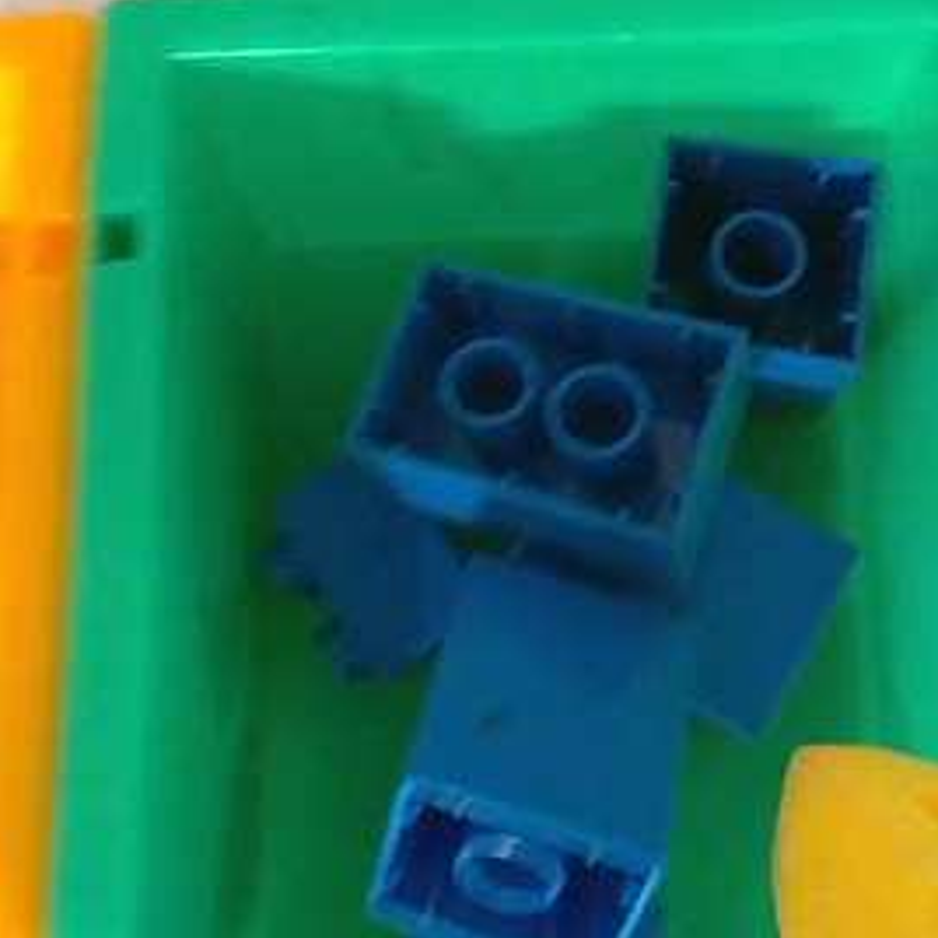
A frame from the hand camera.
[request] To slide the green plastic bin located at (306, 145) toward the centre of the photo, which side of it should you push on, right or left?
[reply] left
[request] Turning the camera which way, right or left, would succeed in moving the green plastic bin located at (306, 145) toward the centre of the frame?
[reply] left
